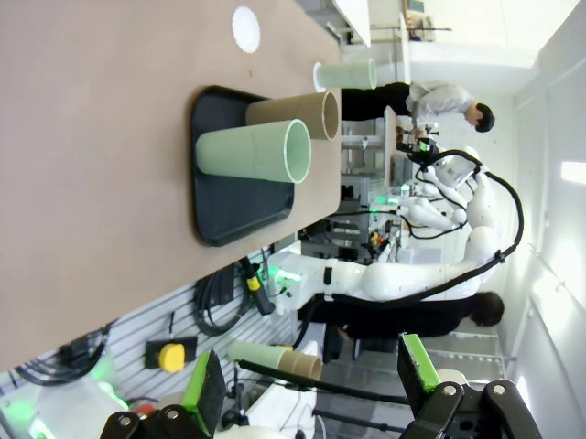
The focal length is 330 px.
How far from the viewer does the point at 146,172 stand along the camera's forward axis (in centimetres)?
40.4

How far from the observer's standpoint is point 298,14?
0.754m

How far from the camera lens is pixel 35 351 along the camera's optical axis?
0.264 meters

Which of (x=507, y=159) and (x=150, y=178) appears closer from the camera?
(x=150, y=178)

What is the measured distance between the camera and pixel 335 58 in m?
1.031

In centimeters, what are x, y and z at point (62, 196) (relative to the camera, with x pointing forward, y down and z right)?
(29.7, -3.2, -24.6)

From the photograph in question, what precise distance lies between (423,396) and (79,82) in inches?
15.89

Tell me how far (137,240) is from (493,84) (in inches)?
194.83

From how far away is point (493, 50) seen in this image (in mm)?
3021

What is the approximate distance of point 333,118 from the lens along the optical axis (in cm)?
60.0

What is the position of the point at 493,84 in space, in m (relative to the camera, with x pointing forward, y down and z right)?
(3.779, -1.973, 2.798)

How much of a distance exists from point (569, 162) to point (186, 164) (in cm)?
353.9

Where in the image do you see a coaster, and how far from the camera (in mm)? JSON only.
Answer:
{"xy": [245, 27], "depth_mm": 559}

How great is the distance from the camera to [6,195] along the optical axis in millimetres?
235

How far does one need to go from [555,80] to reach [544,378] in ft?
10.052

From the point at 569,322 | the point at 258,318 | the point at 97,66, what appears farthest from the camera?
the point at 569,322

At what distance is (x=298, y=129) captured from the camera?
1.505ft

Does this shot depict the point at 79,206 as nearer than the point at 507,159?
Yes
